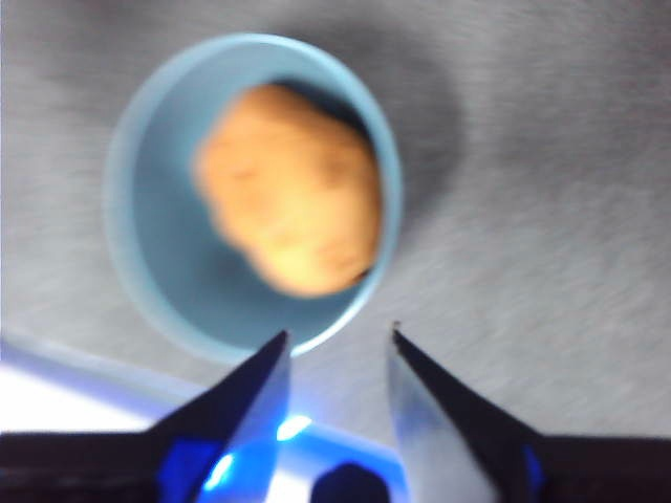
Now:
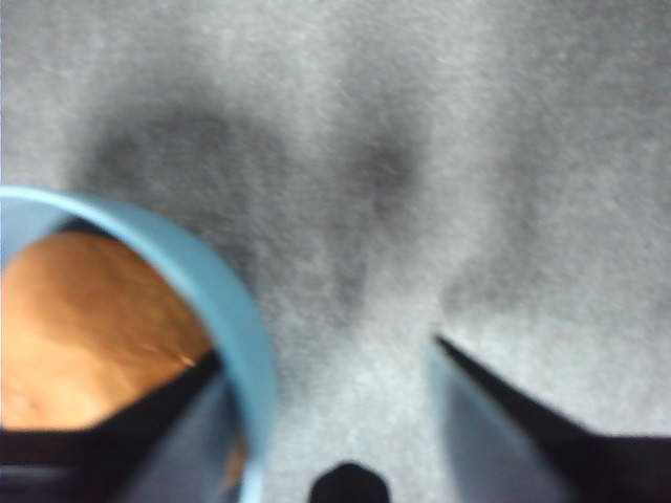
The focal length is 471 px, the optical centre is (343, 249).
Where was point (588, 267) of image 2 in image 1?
[644, 146]
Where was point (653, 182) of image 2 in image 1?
out of view
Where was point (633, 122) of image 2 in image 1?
out of view
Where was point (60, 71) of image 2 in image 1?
out of view
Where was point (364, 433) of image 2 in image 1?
on the gripper
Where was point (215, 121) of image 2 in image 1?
[370, 35]
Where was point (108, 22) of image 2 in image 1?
out of view
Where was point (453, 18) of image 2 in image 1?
out of view
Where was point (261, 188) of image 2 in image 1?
[398, 86]
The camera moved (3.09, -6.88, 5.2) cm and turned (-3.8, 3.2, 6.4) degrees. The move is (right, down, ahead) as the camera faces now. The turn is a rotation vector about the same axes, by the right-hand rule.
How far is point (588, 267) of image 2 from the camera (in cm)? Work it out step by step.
Match in image 1: (644, 146)
Lens distortion: small
With the camera's turn undone = (644, 146) rotated by (3.8, -3.2, -6.4) degrees = (599, 85)
Disparity in y = 85 − 267 = -182 px
Pixels from centre = 85 − 249 = -164 px
Depth = (focal length × move down − pixels from centre × move ahead) ÷ disparity = (471 × (-6.88) − (-164) × 5.2) ÷ (-182) = (-3240.48 − (-852.8)) ÷ (-182) = -2387.68 ÷ (-182) = 13.1 cm
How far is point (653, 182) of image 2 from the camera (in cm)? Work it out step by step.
Match in image 1: out of view, so can't triangulate
Depth by eye ≈ 12.3 cm
